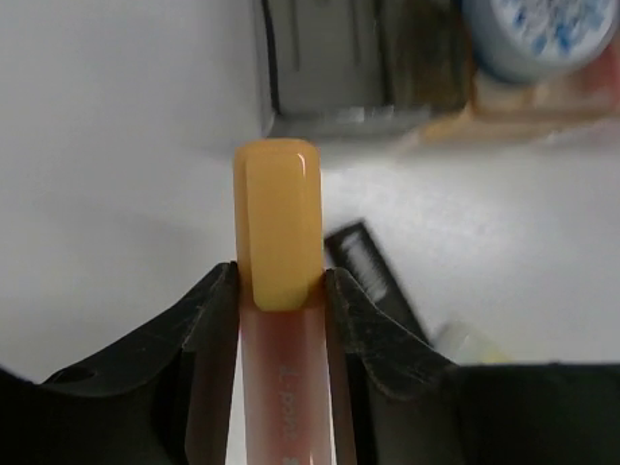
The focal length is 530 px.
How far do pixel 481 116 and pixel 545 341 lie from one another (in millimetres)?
137

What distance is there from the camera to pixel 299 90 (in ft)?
0.867

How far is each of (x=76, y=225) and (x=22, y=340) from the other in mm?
56

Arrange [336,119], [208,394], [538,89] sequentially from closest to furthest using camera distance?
1. [208,394]
2. [336,119]
3. [538,89]

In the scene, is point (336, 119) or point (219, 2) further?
point (219, 2)

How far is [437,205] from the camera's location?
27.8 centimetres

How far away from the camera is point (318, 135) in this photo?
249 mm

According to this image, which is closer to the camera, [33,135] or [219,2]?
[33,135]

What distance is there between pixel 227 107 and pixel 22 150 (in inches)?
3.80

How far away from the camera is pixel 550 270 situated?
0.949 feet

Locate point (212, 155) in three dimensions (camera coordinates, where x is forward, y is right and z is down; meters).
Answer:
(0.256, -0.048, -0.037)

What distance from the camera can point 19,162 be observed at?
0.237 m

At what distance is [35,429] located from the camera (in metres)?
0.041

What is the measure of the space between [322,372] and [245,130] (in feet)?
0.494

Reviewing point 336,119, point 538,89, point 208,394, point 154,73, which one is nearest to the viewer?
point 208,394

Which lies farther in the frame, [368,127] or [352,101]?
[352,101]

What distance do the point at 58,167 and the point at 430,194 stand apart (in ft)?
0.603

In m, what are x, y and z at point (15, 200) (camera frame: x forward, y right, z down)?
(0.236, -0.134, -0.015)

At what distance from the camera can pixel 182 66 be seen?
0.837 ft

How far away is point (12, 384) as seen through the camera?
3.8 centimetres

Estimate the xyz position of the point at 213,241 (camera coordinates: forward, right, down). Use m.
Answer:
(0.253, -0.046, 0.004)

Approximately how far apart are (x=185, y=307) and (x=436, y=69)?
0.170 metres

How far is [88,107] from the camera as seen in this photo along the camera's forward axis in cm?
24.5
